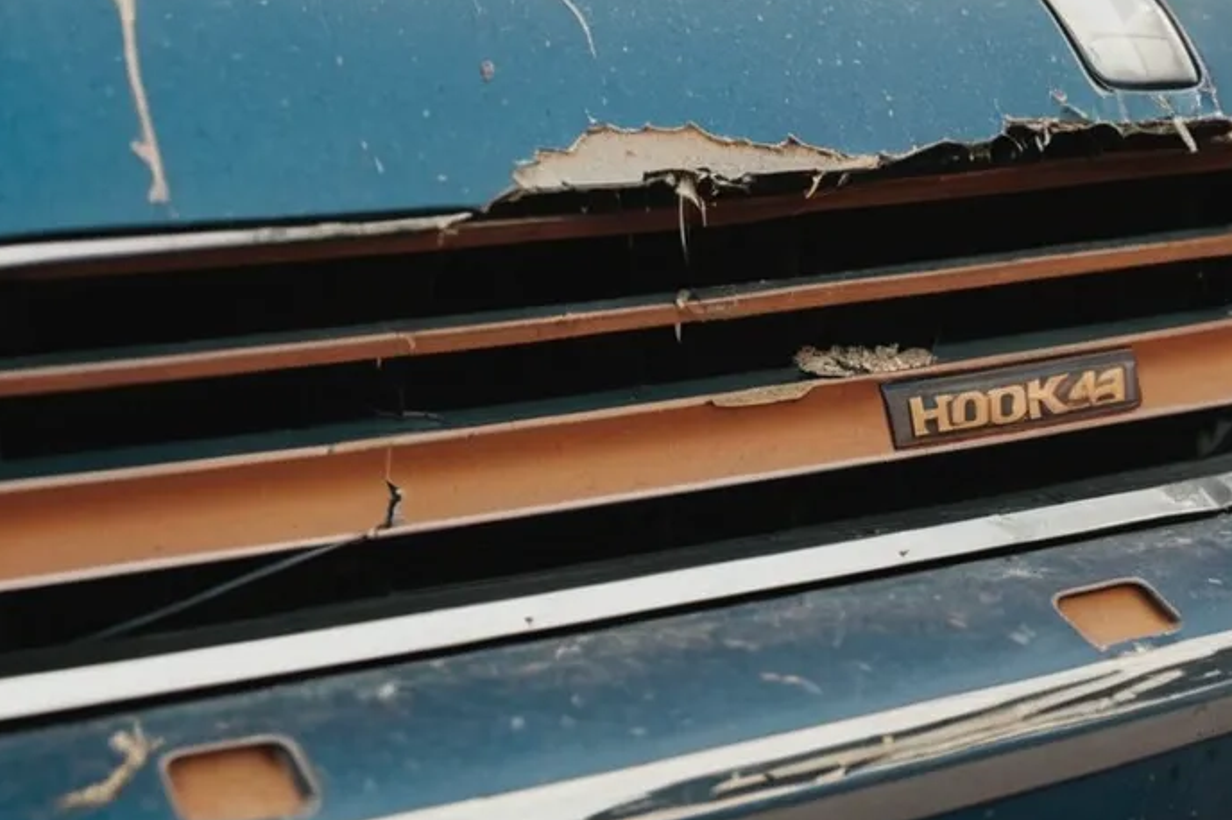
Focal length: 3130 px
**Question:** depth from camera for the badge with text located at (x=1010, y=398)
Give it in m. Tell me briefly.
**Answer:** Somewhere near 1.37 meters.

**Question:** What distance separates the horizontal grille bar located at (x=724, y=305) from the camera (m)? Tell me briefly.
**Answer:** Close to 1.30 meters.

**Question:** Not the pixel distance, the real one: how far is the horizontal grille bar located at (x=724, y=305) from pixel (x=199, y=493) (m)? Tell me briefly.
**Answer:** approx 0.23 meters

